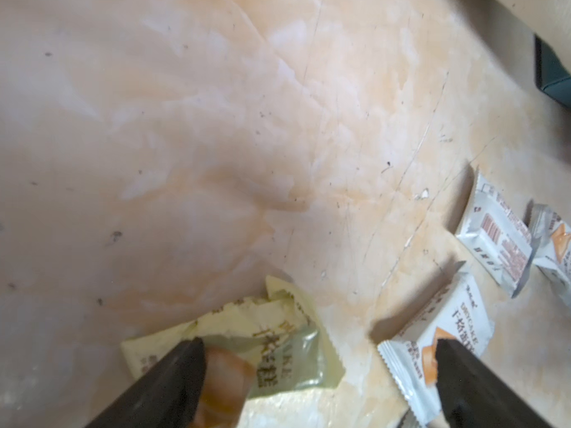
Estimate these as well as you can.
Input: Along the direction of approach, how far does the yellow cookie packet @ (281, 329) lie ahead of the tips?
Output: 1.2 centimetres
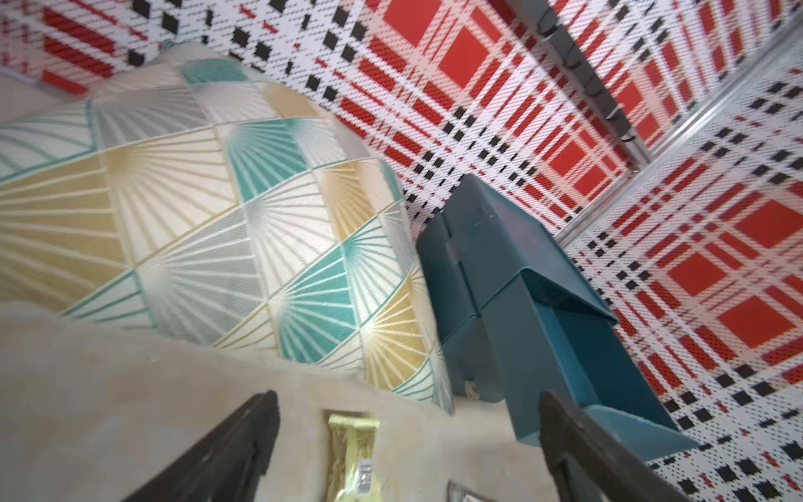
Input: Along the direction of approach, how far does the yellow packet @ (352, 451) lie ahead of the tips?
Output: 9.0 centimetres
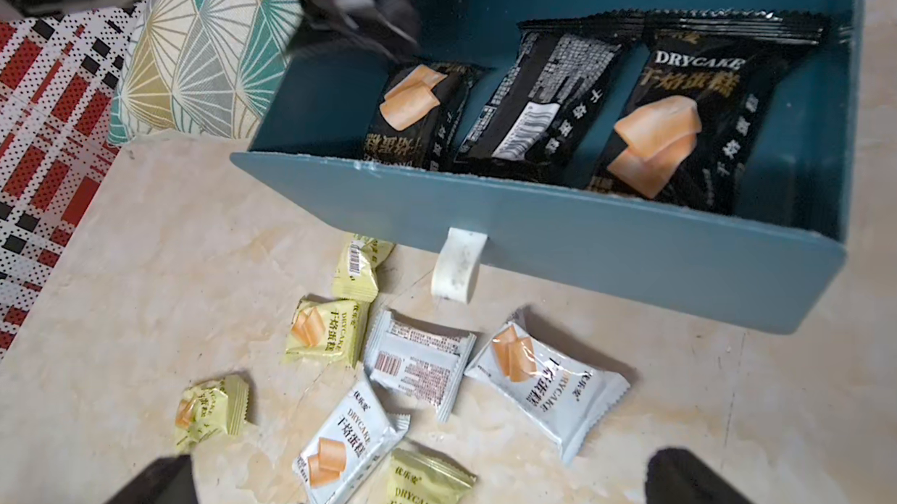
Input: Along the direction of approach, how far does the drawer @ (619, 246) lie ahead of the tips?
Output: 5.0 centimetres
